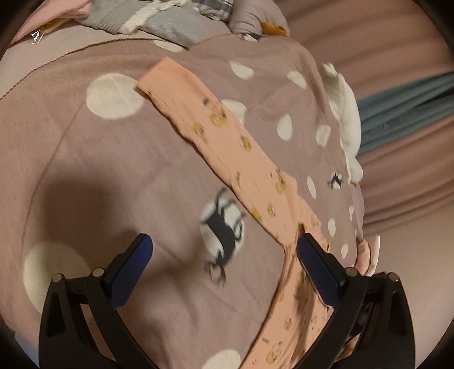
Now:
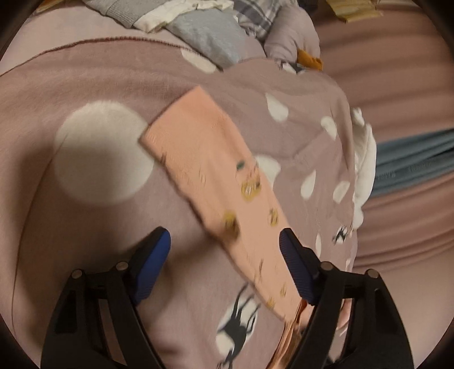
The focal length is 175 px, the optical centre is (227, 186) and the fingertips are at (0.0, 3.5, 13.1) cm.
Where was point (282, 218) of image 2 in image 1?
[257, 147]
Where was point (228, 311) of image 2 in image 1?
[209, 205]
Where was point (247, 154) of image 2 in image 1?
[210, 94]
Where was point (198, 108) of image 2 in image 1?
[169, 70]
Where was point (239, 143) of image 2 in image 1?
[201, 87]
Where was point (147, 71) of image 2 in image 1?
[134, 54]
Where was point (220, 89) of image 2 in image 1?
[186, 60]
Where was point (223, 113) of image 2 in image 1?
[188, 71]
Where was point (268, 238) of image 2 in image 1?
[243, 158]
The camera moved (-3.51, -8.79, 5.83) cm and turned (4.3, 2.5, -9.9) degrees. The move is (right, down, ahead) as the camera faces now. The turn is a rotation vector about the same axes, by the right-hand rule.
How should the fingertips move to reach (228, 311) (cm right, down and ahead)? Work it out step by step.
In image 1: (209, 205)
Lens distortion: too large to triangulate
Estimated depth: about 13.7 cm
Right of the camera: about 0.1 cm
Down from the camera: about 12.1 cm
Offset = (right, down, depth) - fingertips = (0.1, 12.1, 13.7) - (0.0, 3.5, 13.1) = (0.1, 8.6, 0.6) cm
Between the fingers? no
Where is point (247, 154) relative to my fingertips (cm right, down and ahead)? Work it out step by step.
In image 1: (210, 94)
Lens distortion: too large to triangulate
Estimated depth: about 19.1 cm
Right of the camera: about 2.3 cm
Down from the camera: about -3.6 cm
Offset = (right, down, depth) - fingertips = (2.3, -3.6, 19.1) - (0.0, 3.5, 13.1) = (2.3, -7.1, 6.0) cm
Between the fingers? no
